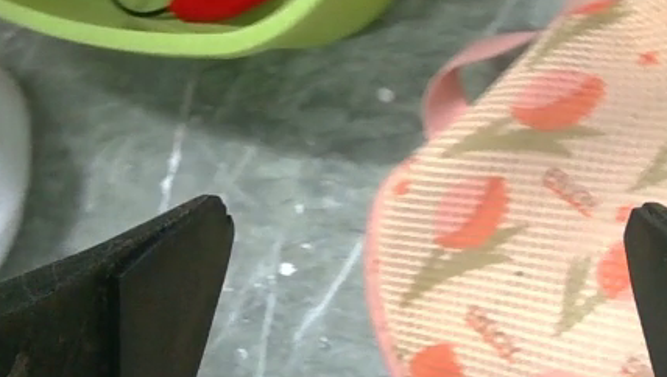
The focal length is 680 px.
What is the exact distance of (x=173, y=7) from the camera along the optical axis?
36.9 centimetres

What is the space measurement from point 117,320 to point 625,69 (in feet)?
0.554

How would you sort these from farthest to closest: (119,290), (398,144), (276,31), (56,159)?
(56,159), (398,144), (276,31), (119,290)

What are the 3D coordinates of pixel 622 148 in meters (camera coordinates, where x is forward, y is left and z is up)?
(0.202, -0.091, 0.012)

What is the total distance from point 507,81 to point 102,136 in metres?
0.262

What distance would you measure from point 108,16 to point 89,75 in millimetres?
50

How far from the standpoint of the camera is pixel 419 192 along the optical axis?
230 mm

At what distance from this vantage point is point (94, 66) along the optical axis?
413 mm

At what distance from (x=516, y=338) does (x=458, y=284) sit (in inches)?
1.04

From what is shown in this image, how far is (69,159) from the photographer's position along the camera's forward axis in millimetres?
418

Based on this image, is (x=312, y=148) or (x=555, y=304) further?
(x=312, y=148)

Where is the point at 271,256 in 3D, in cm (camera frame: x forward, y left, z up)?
(33.7, 2.8, -3.2)

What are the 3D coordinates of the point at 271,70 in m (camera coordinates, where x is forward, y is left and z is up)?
(0.345, 0.030, 0.059)

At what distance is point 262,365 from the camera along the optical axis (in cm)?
33.6

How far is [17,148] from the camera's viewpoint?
0.394 metres

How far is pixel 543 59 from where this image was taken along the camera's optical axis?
0.218 meters

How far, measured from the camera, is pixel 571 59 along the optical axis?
21.4cm

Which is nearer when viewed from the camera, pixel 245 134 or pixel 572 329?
pixel 572 329

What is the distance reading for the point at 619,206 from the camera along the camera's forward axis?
0.642 ft

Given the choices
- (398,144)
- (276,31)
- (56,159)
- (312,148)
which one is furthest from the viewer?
(56,159)

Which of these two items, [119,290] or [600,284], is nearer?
[119,290]

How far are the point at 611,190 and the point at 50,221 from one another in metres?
0.331

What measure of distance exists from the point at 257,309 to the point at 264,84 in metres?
0.109
